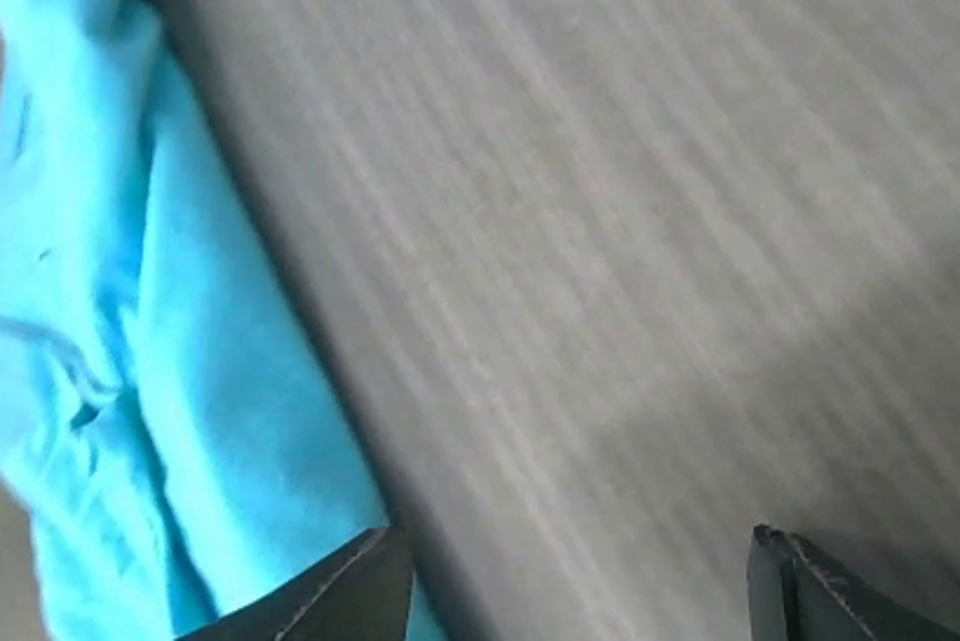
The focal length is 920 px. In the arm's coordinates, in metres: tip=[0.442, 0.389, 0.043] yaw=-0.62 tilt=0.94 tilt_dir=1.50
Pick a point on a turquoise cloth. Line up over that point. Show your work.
Turquoise cloth: pixel (106, 339)
Spot straight below the gripper: (652, 521)
Offset right in the image ≈ -0.142 m
Offset up in the image ≈ 0.032 m
Image right, in the arm's axes = (cos(yaw), sin(yaw)) = (cos(-0.62), sin(-0.62)) = (0.814, -0.581)
Image up, in the arm's axes = (-sin(yaw), cos(yaw)) = (0.581, 0.814)
Move = offset right × image right + offset up × image up = -0.142 × (0.814, -0.581) + 0.032 × (0.581, 0.814) = (-0.097, 0.109) m
New position = tip + move = (0.442, 0.389) + (-0.097, 0.109) = (0.345, 0.498) m
Distance to move = √((-0.097)² + 0.109²) = 0.146 m
Lined up before moving (within 0.02 m)? 0.146 ≥ 0.02, so no
